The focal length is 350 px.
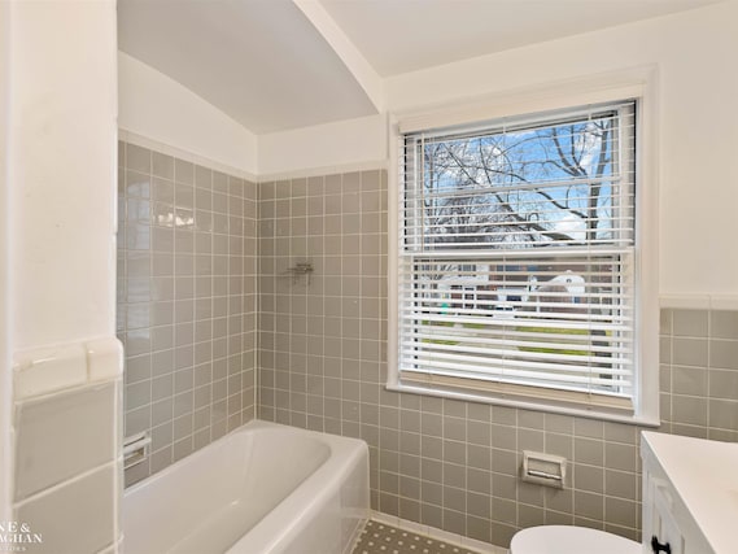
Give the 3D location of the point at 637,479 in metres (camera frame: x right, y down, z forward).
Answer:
(1.12, 0.84, 1.42)

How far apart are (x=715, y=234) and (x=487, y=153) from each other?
979mm

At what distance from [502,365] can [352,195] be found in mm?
1192

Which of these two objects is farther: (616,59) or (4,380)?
(616,59)

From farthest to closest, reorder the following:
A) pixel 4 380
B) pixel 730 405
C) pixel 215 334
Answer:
pixel 215 334 > pixel 730 405 > pixel 4 380

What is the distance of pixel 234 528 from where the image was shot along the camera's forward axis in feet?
5.79

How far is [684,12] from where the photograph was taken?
1358mm

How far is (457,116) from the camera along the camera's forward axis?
1719 millimetres

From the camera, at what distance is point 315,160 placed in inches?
81.2

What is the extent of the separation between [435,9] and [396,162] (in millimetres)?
667

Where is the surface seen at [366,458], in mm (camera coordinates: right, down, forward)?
(-12, 977, 1870)

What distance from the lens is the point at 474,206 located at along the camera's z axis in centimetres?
177

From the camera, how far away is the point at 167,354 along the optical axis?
1.71 meters

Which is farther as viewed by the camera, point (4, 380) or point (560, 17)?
point (560, 17)

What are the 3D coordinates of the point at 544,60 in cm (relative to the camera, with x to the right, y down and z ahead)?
(80, -99, 157)

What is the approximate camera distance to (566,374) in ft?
5.23

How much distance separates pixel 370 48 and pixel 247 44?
56 centimetres

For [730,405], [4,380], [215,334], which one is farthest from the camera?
[215,334]

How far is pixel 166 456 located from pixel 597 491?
198 cm

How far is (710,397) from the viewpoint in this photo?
52.5 inches

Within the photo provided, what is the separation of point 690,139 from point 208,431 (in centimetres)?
262

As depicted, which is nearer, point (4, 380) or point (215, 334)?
point (4, 380)

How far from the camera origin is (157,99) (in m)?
1.66
